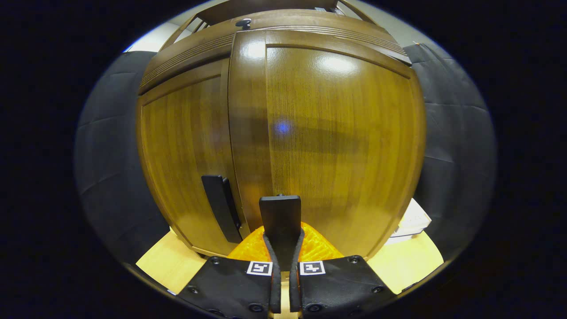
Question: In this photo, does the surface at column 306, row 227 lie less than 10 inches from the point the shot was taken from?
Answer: yes

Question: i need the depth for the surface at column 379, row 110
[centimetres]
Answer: ~14.9 centimetres

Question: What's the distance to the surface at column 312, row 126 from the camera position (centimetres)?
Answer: ~15.9 centimetres

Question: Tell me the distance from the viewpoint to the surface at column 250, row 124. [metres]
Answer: ~0.158 metres

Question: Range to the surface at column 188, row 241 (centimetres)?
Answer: ~28.6 centimetres

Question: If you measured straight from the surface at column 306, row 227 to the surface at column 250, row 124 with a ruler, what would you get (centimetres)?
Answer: ~14.1 centimetres

